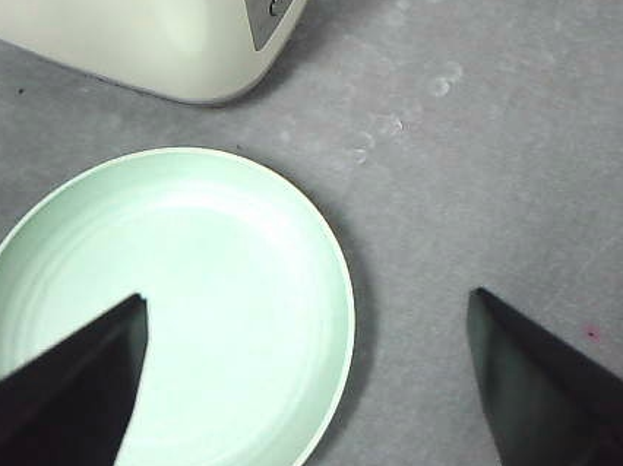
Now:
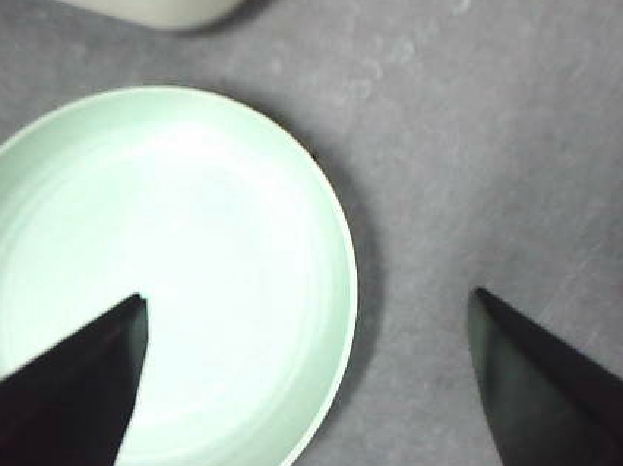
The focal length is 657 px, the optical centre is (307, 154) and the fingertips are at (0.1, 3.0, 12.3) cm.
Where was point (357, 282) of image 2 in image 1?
[354, 315]
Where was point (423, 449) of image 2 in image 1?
out of view
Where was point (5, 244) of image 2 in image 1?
[42, 284]
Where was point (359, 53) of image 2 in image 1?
[355, 126]
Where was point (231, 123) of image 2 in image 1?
[246, 180]
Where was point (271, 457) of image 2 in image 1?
out of view
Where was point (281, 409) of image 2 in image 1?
[283, 432]
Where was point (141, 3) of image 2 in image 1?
[175, 79]
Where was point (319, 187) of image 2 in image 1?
[322, 233]
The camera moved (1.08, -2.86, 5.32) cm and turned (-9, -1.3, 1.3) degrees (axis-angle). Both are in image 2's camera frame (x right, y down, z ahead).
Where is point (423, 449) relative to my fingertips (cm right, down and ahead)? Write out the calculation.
In image 1: out of view, so can't triangulate
Depth ≈ 28.8 cm
Right of the camera = (x - centre x) × depth / focal length = (423 - 307) × 28.8 / 657 = 5.1 cm
Down from the camera = (y - centre y) × depth / focal length = (449 - 154) × 28.8 / 657 = 12.9 cm
Offset = (right, down, depth) - fingertips = (5.1, 12.9, 28.8) - (0.1, 3.0, 12.3) = (5.0, 9.9, 16.5) cm
Is that point where the fingertips would close? no
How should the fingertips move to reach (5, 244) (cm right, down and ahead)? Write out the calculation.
In image 1: (42, 284)
Lens distortion: small
Without the rotation = (42, 284) rotated by (9, 1.3, -1.3) degrees = (66, 184)
Disparity in x = 66 - 5 = 61 px
Pixels from centre = 66 - 307 = -241 px
Depth = (focal length × move right - pixels from centre × move ahead) / disparity = (657 × 1.08 - (-241) × 5.32) / 61 = (709.56 - (-1282.12)) / 61 = 1991.68 / 61 = 32.7 cm
Right of the camera = (x - centre x) × depth / focal length = (5 - 307) × 32.7 / 657 = -15.0 cm
Down from the camera = (y - centre y) × depth / focal length = (244 - 154) × 32.7 / 657 = 4.5 cm
Offset = (right, down, depth) - fingertips = (-15.0, 4.5, 32.7) - (0.1, 3.0, 12.3) = (-15.1, 1.5, 20.4) cm
Is that point where the fingertips would close? no
